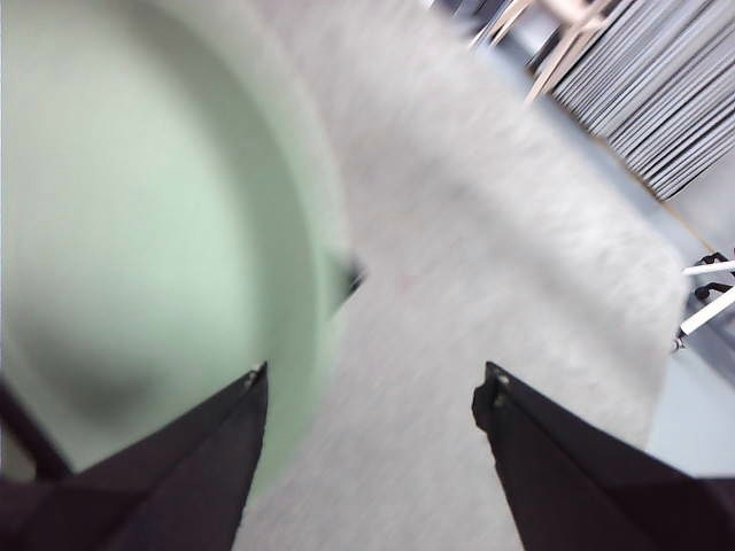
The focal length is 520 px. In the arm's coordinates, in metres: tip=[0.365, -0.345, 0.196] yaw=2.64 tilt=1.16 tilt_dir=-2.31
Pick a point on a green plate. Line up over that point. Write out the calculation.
Green plate: pixel (151, 230)
Where the gripper would land: below the image
Offset right in the image: about -0.066 m
Offset up in the image: about 0.095 m
Image right, in the arm's axes = (cos(yaw), sin(yaw)) = (cos(2.64), sin(2.64)) = (-0.877, 0.481)
Image up, in the arm's axes = (-sin(yaw), cos(yaw)) = (-0.481, -0.877)
Move = offset right * image right + offset up * image up = -0.066 * (-0.877, 0.481) + 0.095 * (-0.481, -0.877) = (0.012, -0.115) m
New position = tip + move = (0.365, -0.345) + (0.012, -0.115) = (0.377, -0.460) m
Distance to move = sqrt(0.012^2 + (-0.115)^2) = 0.116 m
Already lined up (within 0.02 m)? 0.116 >= 0.02, so no
